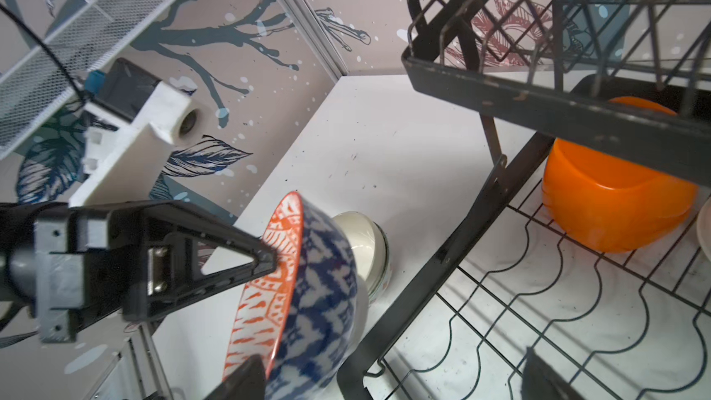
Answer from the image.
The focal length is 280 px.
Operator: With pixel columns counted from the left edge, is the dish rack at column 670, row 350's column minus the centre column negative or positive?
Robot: Positive
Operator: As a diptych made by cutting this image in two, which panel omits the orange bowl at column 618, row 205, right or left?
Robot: Left
